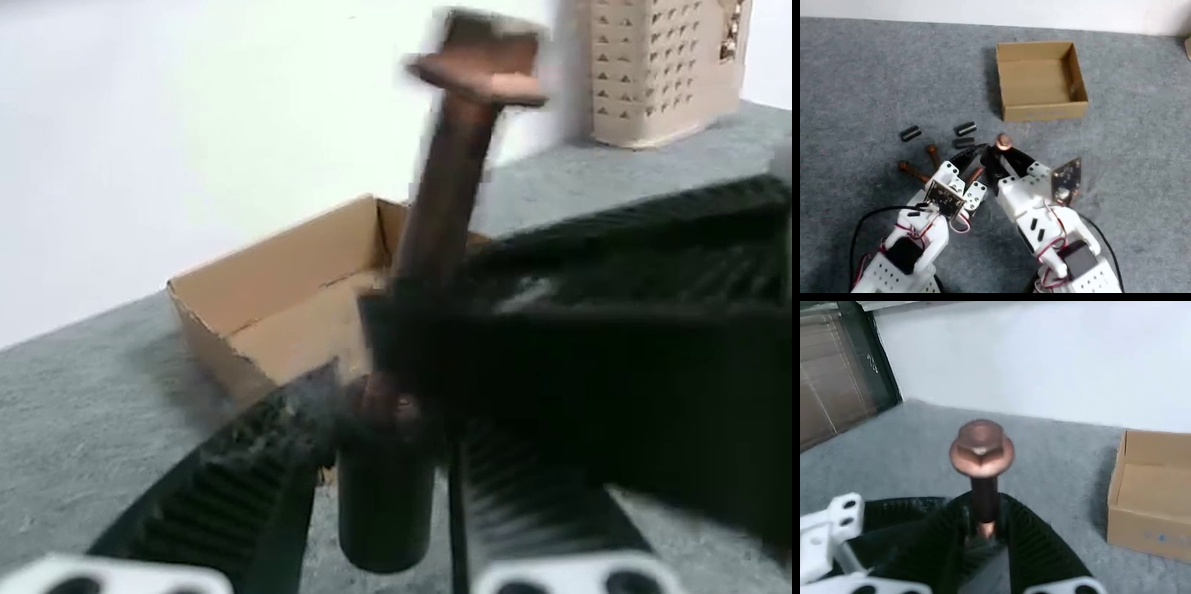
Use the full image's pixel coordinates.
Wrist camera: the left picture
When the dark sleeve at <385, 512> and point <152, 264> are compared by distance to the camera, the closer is the dark sleeve at <385, 512>.
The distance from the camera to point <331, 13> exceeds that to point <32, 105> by 0.089 meters.
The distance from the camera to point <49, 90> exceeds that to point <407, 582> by 0.153 meters.
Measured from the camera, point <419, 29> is 0.537 meters away.
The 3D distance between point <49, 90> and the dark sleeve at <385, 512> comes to 0.386 meters.
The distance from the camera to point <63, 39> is 0.395 meters.
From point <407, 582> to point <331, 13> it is 0.400 meters.
